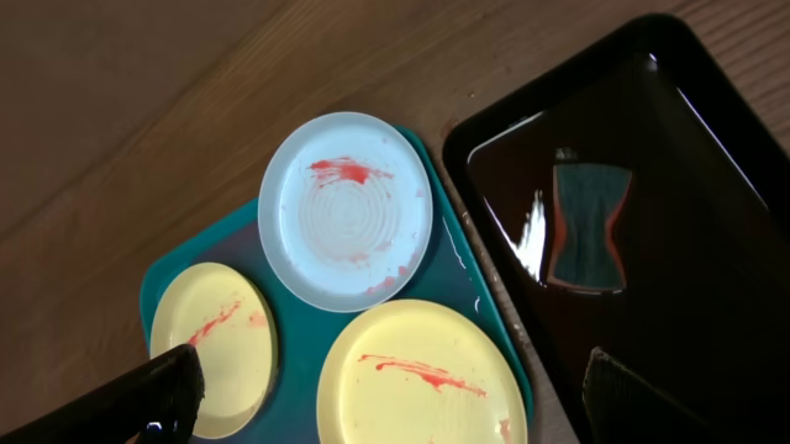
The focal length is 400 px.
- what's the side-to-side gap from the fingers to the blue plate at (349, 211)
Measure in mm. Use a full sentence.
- The left/right displacement of the blue plate at (349, 211) relative to the tool tip is 42 mm left.
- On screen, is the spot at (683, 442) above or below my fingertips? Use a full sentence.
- The spot at (683, 442) appears below the fingertips in the image.
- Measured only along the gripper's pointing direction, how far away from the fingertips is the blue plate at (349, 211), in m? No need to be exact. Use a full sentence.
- In the gripper's forward direction, the gap from the tips to the blue plate at (349, 211) measures 0.29 m.
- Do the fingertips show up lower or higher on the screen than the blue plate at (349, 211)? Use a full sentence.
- The fingertips are lower in the camera image.
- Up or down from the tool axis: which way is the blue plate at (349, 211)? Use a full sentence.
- In the tool frame, pointing straight at the blue plate at (349, 211) requires the gripper to move down.
